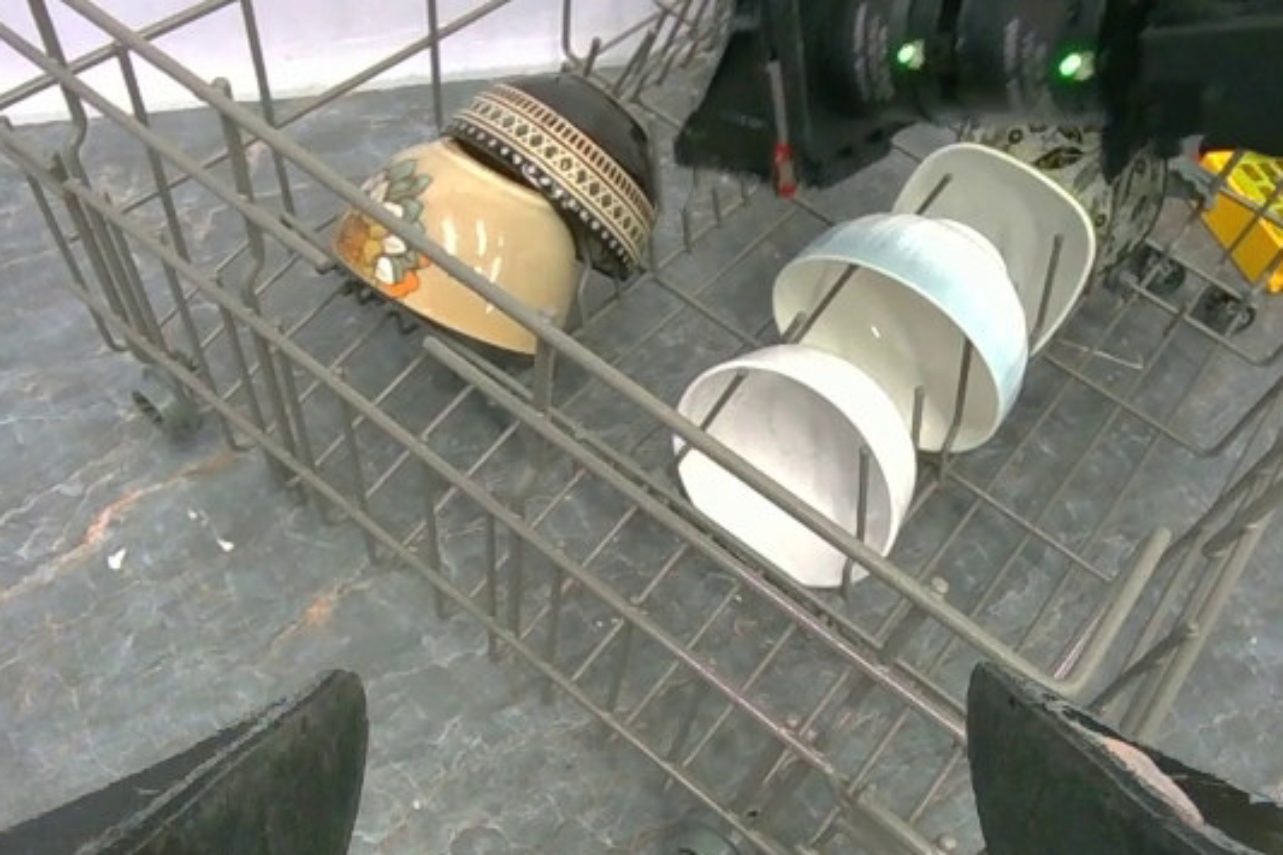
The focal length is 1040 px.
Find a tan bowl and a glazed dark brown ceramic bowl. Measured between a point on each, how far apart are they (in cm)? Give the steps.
Tan bowl: at (492, 222), depth ≈ 43.9 cm
Glazed dark brown ceramic bowl: at (542, 126), depth ≈ 45.9 cm
Gap in the image plane ≈ 5.3 cm
Depth gap = 45.9 - 43.9 = 2.0 cm
Straight-line distance = √(gap in the image plane² + depth gap²) = √(5.3² + 2.0²) = 5.7 cm
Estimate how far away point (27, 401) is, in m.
0.512
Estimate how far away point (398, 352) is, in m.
0.553
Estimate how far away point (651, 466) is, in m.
0.537
